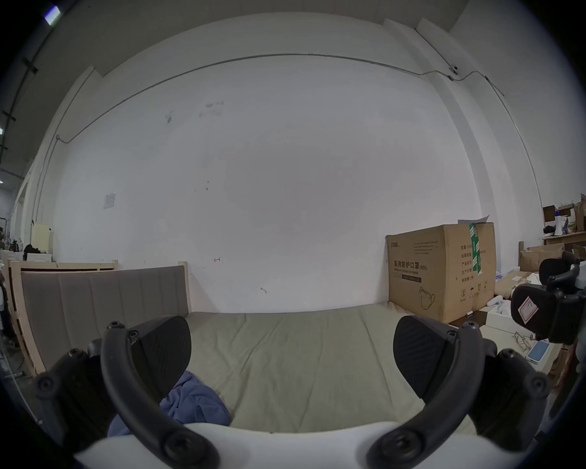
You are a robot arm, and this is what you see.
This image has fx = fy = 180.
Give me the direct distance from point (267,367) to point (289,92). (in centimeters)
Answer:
Around 203.3 cm
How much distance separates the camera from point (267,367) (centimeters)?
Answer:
Around 53.3 cm
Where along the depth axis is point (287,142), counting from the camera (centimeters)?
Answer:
Around 134.3 cm
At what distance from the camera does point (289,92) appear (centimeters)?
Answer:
Around 140.6 cm
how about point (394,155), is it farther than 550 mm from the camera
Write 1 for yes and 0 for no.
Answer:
1
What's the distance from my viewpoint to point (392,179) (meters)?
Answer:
Around 1.330 m
